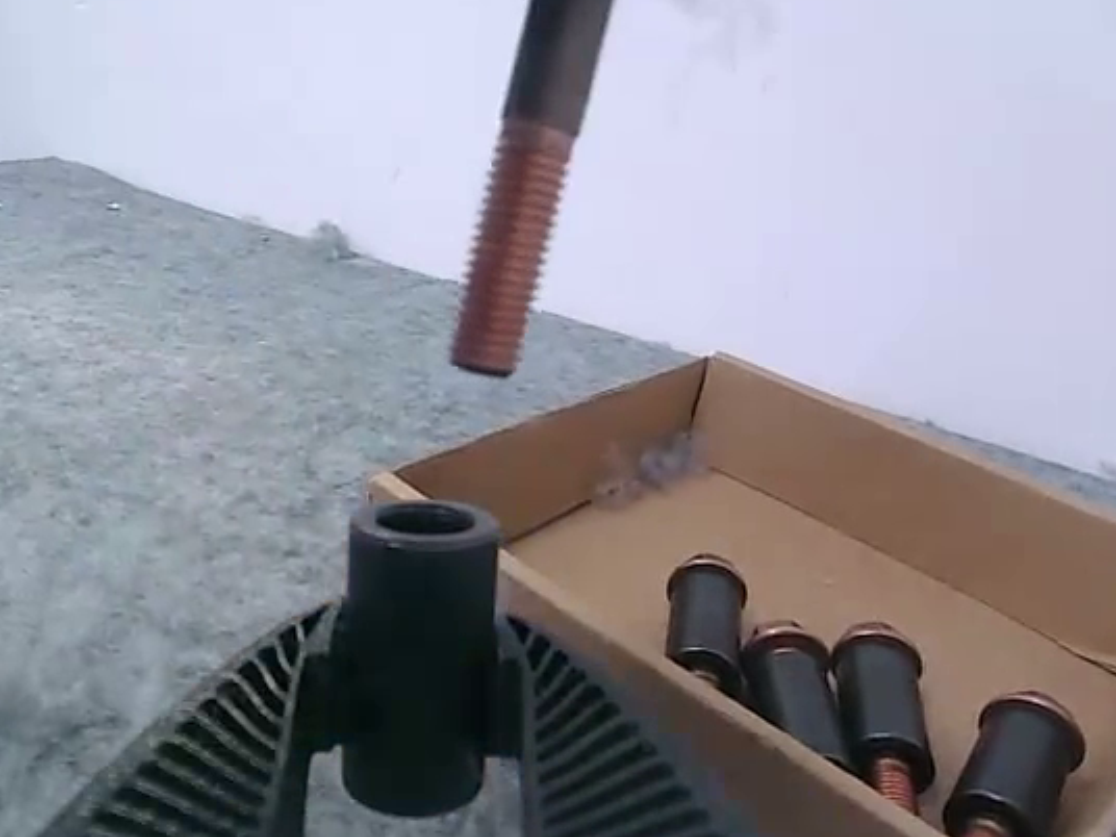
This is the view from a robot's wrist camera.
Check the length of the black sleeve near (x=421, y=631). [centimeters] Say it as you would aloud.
four centimetres

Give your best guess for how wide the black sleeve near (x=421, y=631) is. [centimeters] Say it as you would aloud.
two centimetres

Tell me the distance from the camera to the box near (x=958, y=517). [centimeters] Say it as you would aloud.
twenty-nine centimetres

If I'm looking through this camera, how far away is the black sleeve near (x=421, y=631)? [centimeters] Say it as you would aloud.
eleven centimetres

